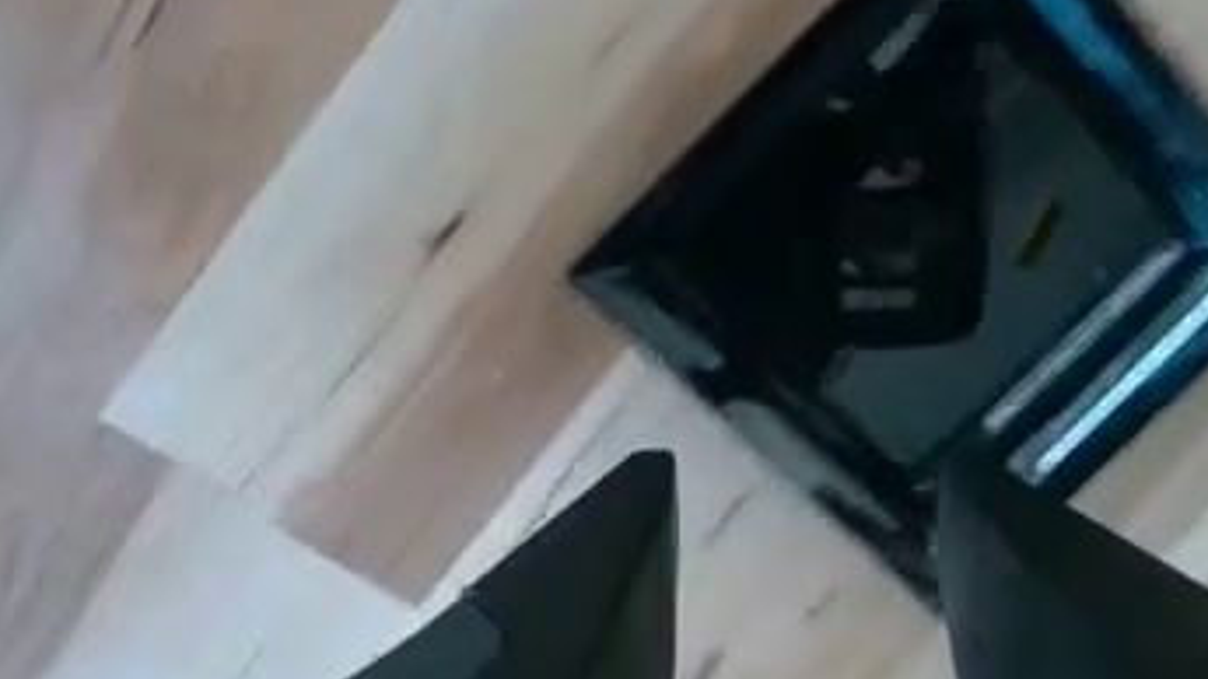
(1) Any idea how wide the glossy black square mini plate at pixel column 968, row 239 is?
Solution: 5.8 centimetres.
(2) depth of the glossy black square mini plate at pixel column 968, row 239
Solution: 12.1 centimetres.
